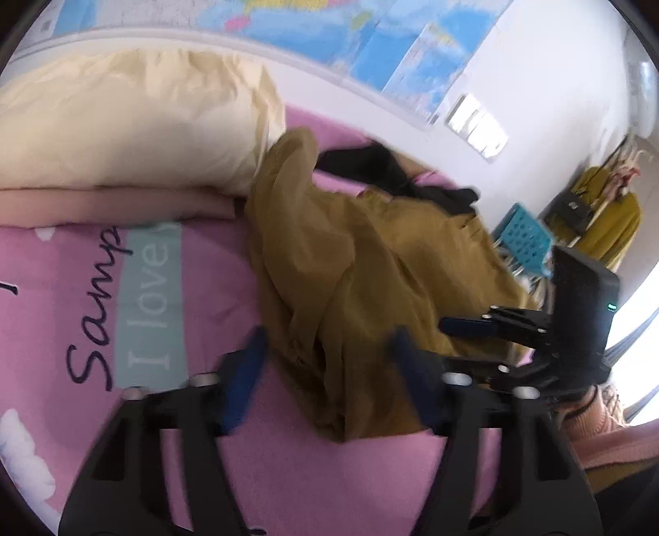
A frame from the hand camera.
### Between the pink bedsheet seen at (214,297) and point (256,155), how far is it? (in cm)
Close to 11.7 centimeters.

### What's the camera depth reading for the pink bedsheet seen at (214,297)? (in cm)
Approximately 16.4 centimeters.

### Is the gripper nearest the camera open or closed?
Open

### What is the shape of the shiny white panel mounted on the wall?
Rectangular

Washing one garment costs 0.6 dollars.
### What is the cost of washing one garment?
0.6 dollars

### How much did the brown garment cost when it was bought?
The photo can't tell us what the brown garment cost.

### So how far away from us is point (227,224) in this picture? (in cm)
The depth is 20.9 centimeters.

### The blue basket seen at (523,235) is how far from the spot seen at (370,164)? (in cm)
~72.2 centimeters

